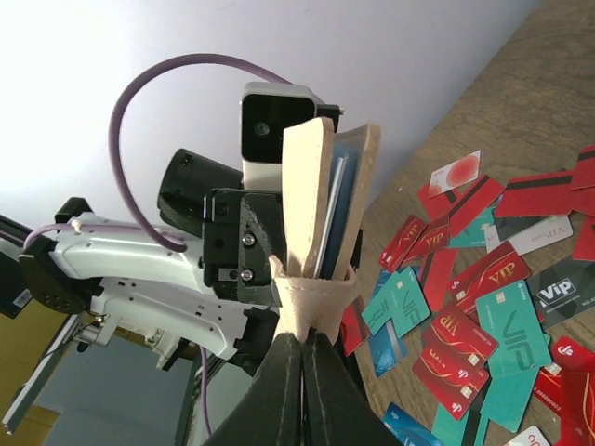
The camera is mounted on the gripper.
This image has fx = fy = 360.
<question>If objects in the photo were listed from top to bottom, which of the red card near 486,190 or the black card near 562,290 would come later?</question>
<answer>the black card</answer>
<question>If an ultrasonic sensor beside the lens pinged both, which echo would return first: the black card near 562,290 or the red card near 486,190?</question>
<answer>the black card</answer>
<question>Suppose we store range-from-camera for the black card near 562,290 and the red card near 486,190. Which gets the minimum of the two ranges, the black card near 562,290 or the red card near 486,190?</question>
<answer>the black card</answer>
